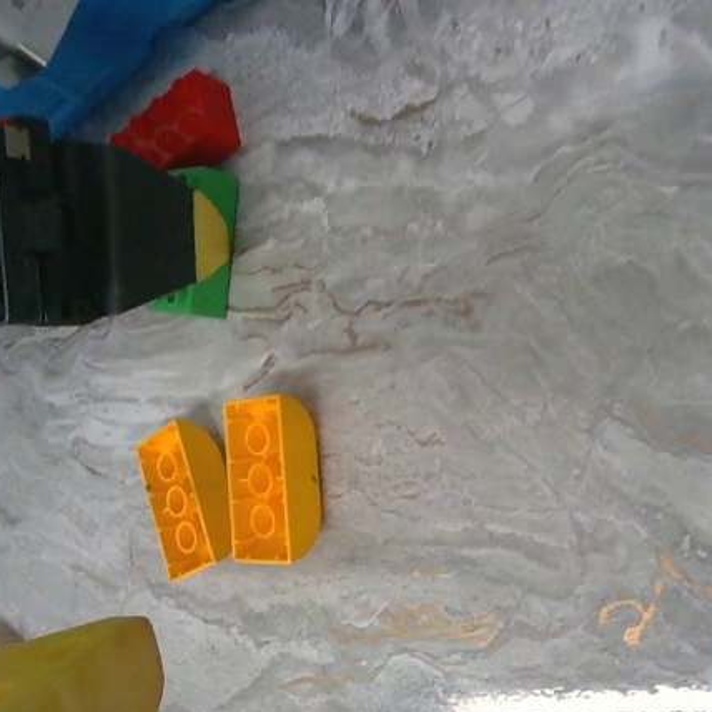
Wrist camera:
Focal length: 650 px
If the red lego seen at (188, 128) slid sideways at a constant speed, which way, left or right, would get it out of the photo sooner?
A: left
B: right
A

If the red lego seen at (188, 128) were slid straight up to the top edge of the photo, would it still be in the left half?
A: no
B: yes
B

